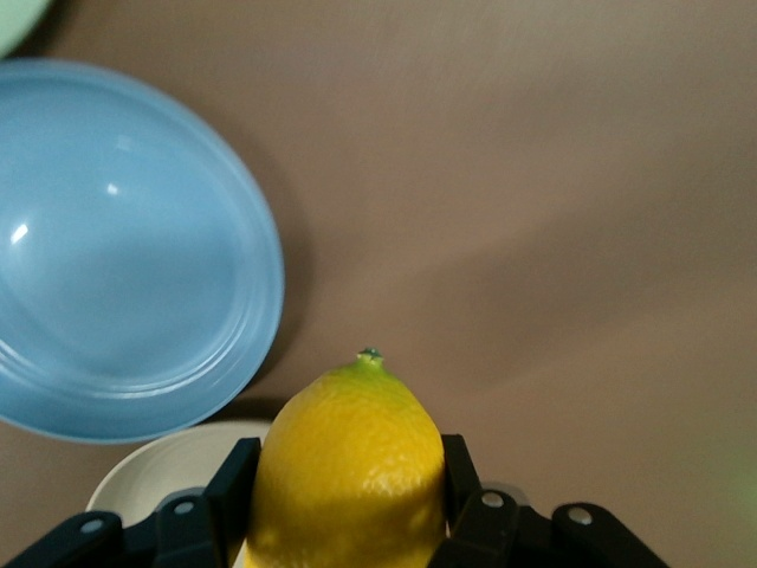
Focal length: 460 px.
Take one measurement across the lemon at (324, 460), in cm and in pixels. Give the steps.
Actual size ≈ 5.4 cm
Edge pixels: (259, 460), (444, 460)
Apparent size = 444 - 259 = 185 px
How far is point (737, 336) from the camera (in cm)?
30.6
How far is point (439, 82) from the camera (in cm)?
24.1
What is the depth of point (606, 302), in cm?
28.9
